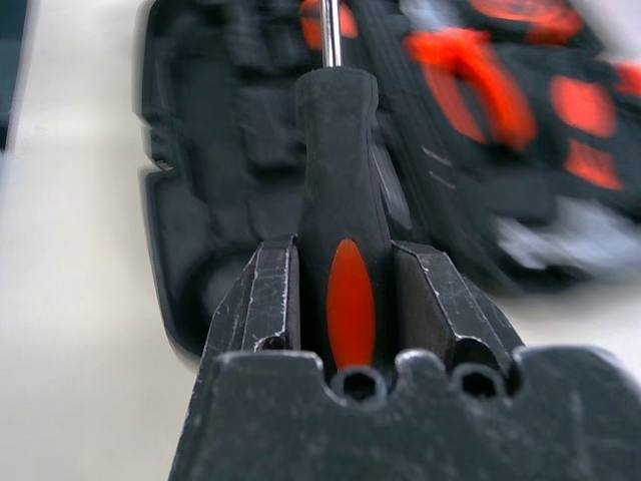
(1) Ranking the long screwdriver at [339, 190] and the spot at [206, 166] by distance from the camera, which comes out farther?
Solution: The spot at [206, 166].
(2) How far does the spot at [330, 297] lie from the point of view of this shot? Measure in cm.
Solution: 7.9 cm.
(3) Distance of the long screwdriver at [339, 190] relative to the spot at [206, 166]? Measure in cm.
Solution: About 12.6 cm.
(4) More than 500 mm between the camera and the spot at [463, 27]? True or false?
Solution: False.
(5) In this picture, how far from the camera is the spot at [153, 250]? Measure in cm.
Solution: Approximately 17.0 cm.
